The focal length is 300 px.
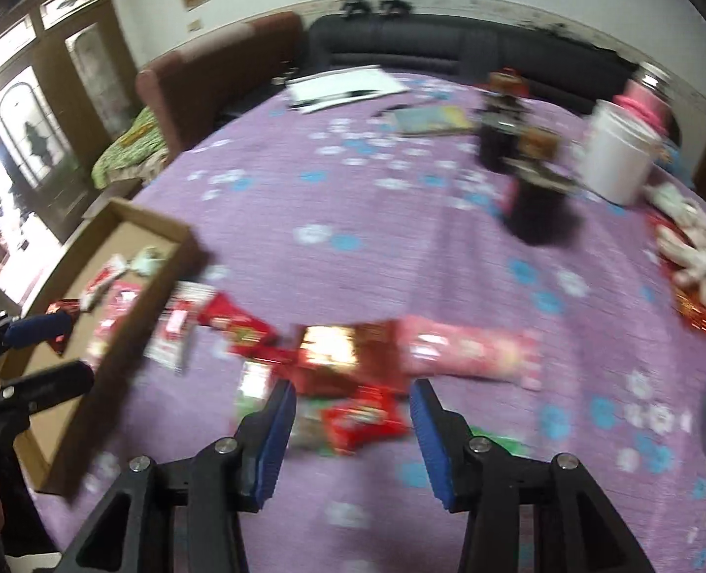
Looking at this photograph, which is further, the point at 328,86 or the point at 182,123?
the point at 182,123

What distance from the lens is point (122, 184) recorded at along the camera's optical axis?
1086 mm

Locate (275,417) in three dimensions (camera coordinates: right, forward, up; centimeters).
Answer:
(-2.5, 8.9, -4.2)

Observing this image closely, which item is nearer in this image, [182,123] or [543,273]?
[543,273]

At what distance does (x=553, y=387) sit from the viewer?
161 mm

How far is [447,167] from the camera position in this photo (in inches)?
11.84

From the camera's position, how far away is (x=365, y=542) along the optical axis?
0.125m

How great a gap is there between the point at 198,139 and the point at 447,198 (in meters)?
1.340

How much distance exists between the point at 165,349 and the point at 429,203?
0.258 m

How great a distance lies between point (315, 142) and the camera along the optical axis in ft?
1.191

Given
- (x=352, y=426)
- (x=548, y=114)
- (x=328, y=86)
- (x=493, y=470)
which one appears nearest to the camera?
(x=493, y=470)

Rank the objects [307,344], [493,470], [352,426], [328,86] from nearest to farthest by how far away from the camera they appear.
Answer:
[493,470]
[352,426]
[307,344]
[328,86]

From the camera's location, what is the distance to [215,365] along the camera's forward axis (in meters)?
0.200

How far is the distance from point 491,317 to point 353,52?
4.821 ft

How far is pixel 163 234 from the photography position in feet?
0.915

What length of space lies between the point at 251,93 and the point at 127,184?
724mm

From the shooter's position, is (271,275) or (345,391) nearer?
(345,391)

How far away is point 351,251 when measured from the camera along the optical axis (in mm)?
244

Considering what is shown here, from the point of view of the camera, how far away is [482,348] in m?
0.168

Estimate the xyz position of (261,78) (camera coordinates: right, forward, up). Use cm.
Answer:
(-46.1, 123.1, 107.6)

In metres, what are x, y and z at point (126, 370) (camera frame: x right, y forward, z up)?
(-0.199, 0.203, -0.070)

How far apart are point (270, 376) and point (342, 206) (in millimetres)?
169

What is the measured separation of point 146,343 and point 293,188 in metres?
0.211
